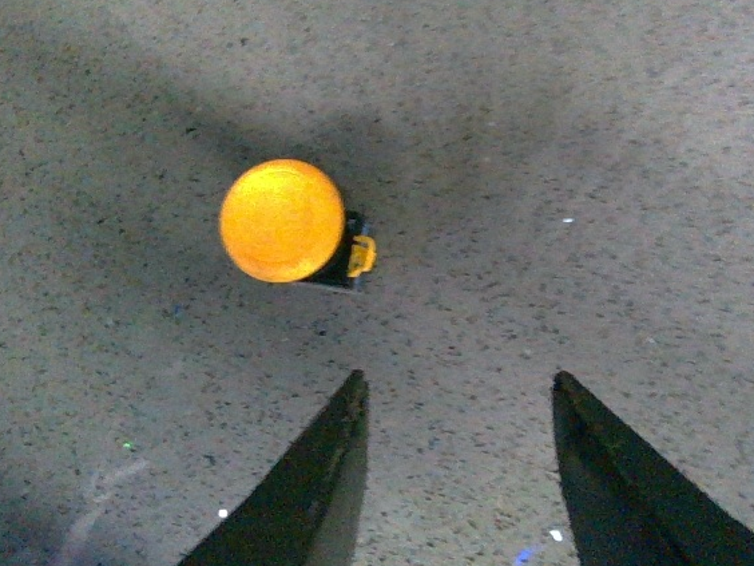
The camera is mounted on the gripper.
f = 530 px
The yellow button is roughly 4 cm across.
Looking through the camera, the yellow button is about 15 cm away.
